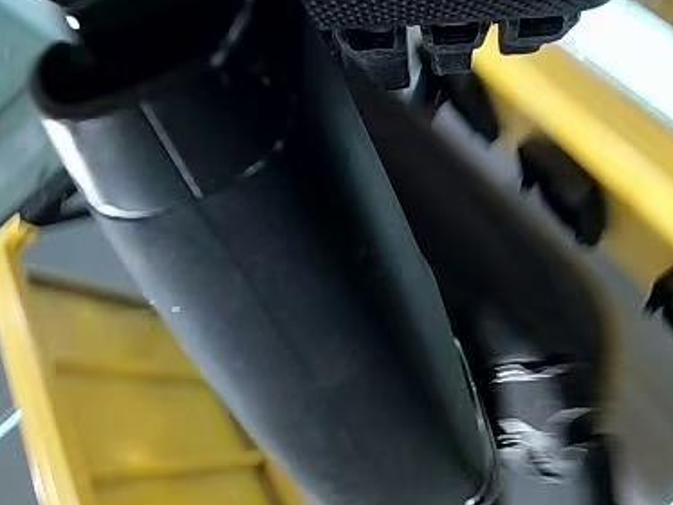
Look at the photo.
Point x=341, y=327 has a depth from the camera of 8 centimeters.
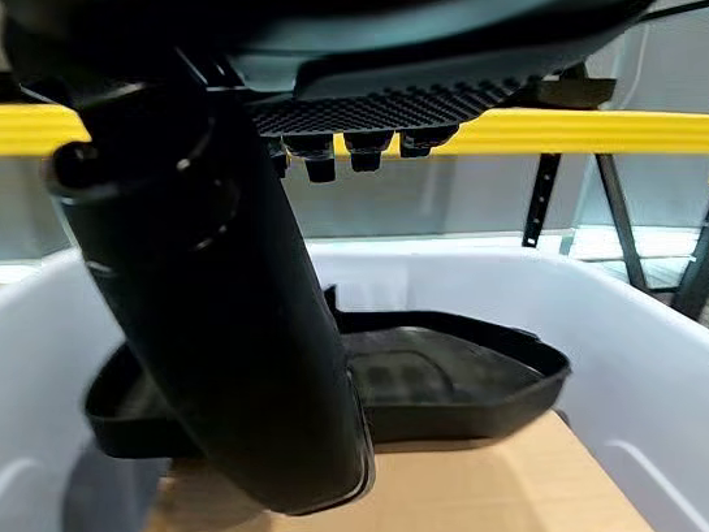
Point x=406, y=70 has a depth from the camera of 6 centimeters.
